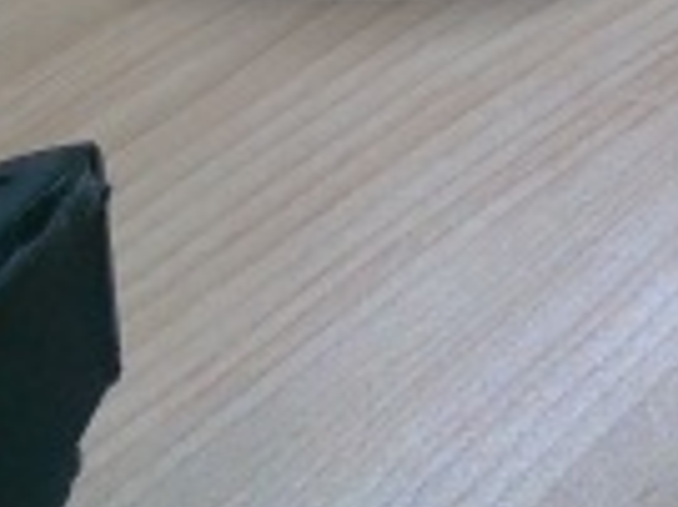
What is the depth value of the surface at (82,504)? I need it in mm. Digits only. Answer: 159
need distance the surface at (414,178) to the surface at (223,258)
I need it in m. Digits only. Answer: 0.037
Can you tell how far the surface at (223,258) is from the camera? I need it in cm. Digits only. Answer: 18.8
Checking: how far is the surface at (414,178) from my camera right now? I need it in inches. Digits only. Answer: 7.7
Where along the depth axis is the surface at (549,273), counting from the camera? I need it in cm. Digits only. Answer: 17.7
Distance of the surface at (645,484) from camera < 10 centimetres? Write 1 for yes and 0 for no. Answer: 0
